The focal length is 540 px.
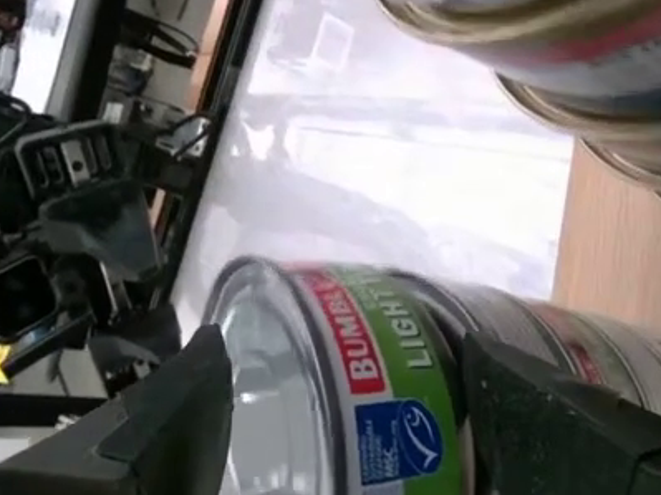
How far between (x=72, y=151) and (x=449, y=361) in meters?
0.277

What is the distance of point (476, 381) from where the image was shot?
3.81 inches

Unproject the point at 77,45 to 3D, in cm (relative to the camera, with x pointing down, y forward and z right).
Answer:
(-35.8, 92.7, -44.9)

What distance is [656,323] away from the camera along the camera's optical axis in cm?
24.0

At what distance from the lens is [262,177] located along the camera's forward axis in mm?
625

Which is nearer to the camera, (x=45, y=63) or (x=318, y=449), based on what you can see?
(x=318, y=449)

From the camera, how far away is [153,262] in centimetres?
27.7

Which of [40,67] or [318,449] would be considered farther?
[40,67]

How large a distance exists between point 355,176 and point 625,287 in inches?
11.11

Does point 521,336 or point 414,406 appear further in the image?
point 521,336

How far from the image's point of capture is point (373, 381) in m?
0.096

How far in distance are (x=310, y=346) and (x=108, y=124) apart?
0.883ft

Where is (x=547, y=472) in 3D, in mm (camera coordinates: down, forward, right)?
(31, 75, 30)

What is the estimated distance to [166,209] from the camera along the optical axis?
81.0 cm

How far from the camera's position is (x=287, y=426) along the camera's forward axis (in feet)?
0.329

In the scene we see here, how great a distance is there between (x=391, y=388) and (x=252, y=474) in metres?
0.037

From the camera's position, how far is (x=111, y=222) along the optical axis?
0.968 feet
